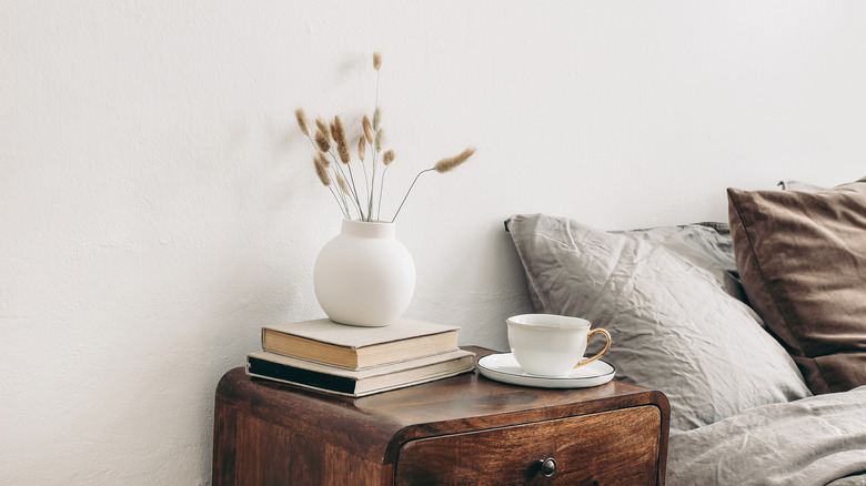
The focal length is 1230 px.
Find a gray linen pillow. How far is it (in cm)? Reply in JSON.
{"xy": [656, 319], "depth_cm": 152.7}
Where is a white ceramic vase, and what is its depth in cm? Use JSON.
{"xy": [364, 275], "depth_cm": 134.5}
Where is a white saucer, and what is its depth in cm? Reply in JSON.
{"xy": [524, 378], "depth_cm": 131.9}
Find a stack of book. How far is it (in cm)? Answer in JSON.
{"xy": [358, 356], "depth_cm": 126.0}
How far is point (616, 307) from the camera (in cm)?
153.2
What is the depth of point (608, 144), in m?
1.795
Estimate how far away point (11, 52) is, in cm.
124.5
